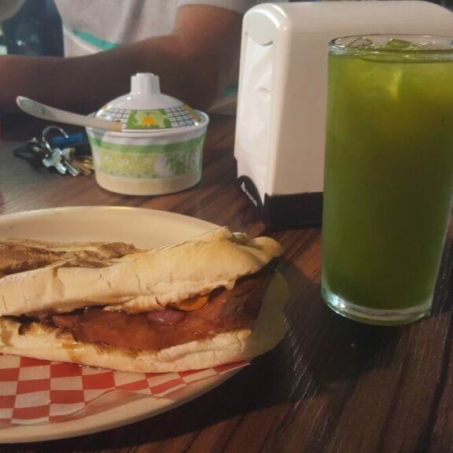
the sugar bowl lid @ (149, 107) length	3.1 inches
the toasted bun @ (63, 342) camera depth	13.6 inches
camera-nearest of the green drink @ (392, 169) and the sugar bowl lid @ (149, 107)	The green drink
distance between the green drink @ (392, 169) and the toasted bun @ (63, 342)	7.4 inches
